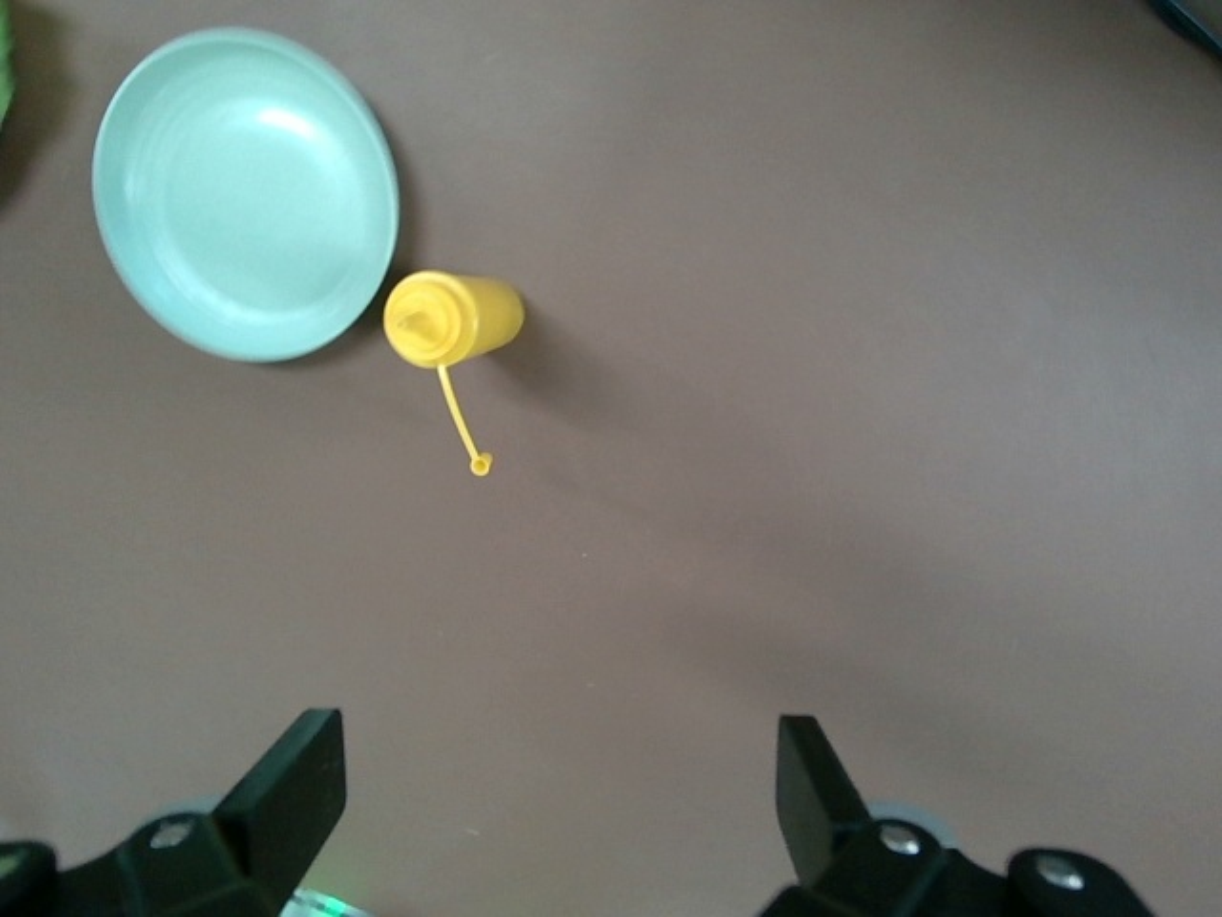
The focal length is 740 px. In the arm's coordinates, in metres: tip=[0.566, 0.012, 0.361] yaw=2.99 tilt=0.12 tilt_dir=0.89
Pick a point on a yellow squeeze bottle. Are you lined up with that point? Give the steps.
Yellow squeeze bottle: pixel (443, 319)
Going straight down, the gripper lands at: (625, 435)
Gap right in the picture ≈ -0.083 m
Gap up in the picture ≈ 0.084 m
Picture right, in the arm's axes = (cos(yaw), sin(yaw)) = (cos(2.99), sin(2.99)) = (-0.989, 0.151)
Picture up, in the arm's axes = (-sin(yaw), cos(yaw)) = (-0.151, -0.989)
Move = gap right × picture right + gap up × picture up = -0.083 × (-0.989, 0.151) + 0.084 × (-0.151, -0.989) = (0.069, -0.096) m
Goal = tip + move = (0.566, 0.012) + (0.069, -0.096) = (0.635, -0.084) m
Length of the move = √(0.069² + (-0.096)²) = 0.118 m
Lined up (within 0.02 m)? 0.118 ≥ 0.02, so no
